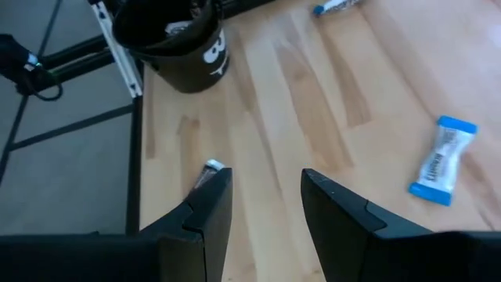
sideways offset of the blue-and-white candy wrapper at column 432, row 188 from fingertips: 0.169 metres right.
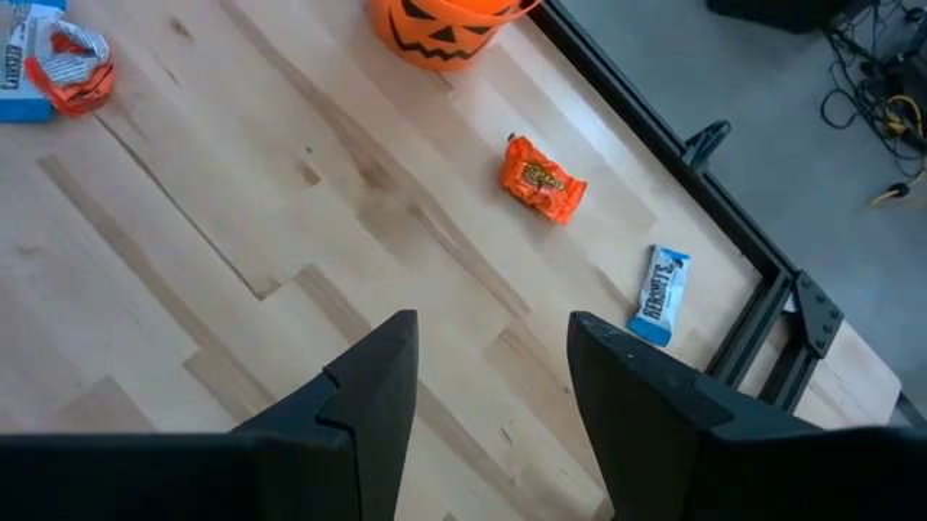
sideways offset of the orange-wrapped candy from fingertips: 0.054 metres right.
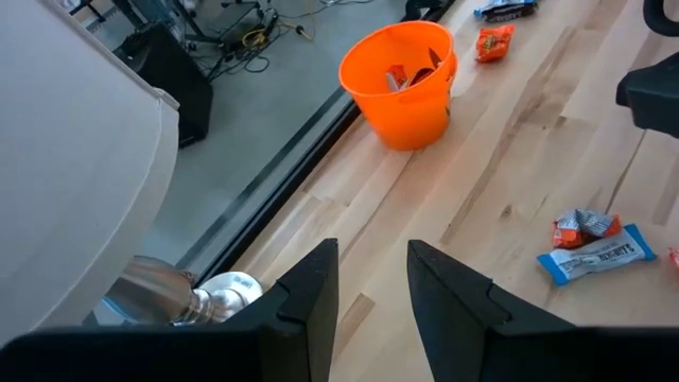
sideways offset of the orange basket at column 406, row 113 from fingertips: 0.067 metres right.
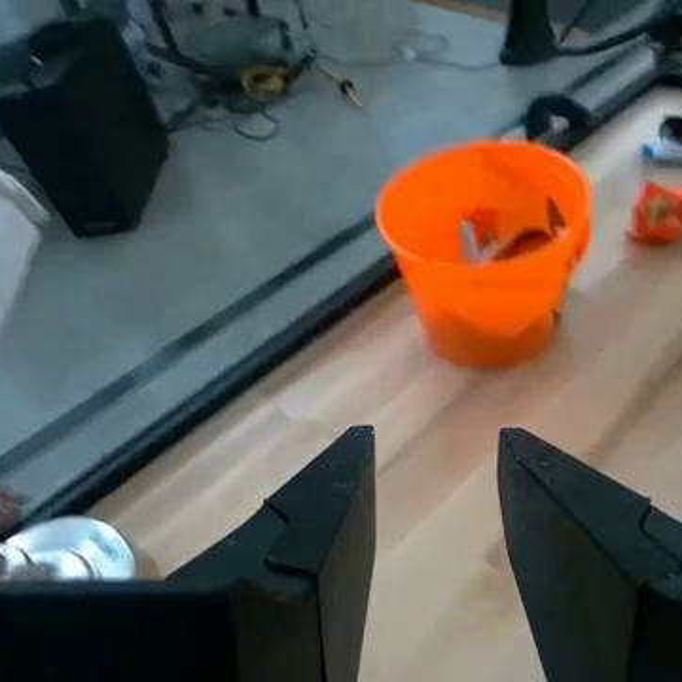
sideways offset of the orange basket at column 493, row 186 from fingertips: 0.076 metres right.
